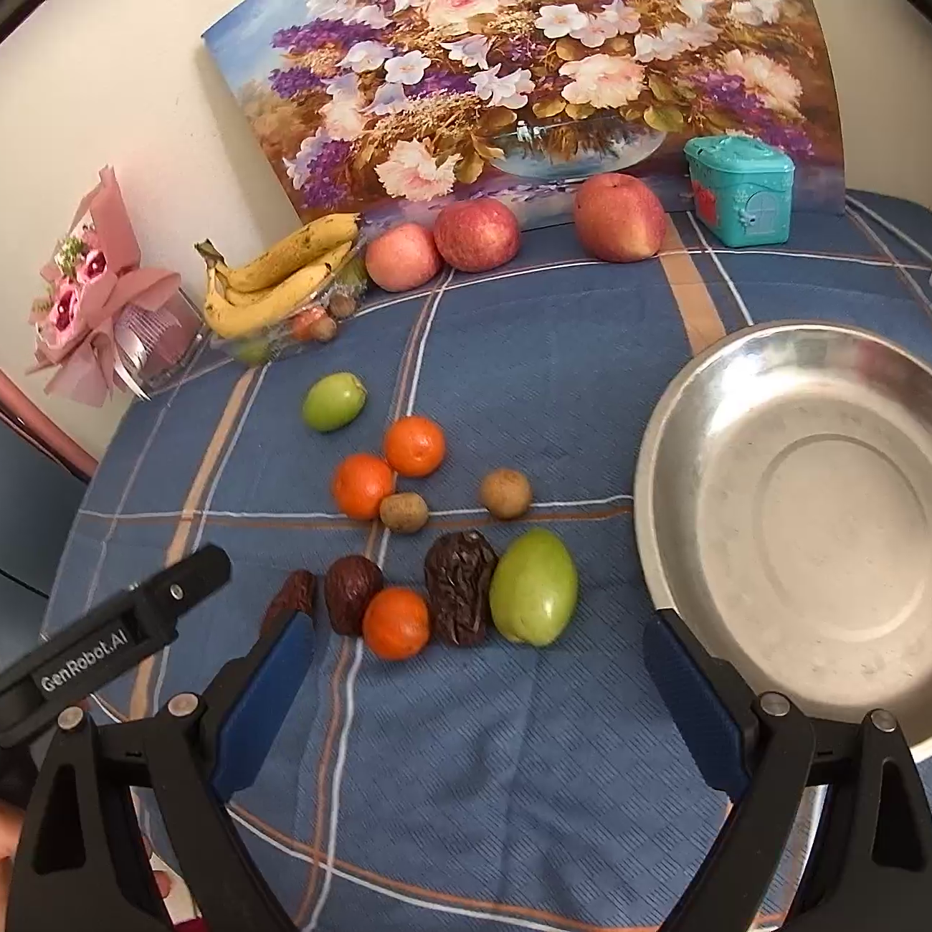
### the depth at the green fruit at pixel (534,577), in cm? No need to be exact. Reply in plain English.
The green fruit at pixel (534,577) appears at a camera distance of 18 cm.

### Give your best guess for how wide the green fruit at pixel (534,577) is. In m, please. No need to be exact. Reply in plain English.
In reality, the green fruit at pixel (534,577) is 0.04 m wide.

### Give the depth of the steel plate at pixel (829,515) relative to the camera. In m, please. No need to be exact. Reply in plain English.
The steel plate at pixel (829,515) lies at roughly 0.17 m from the camera.

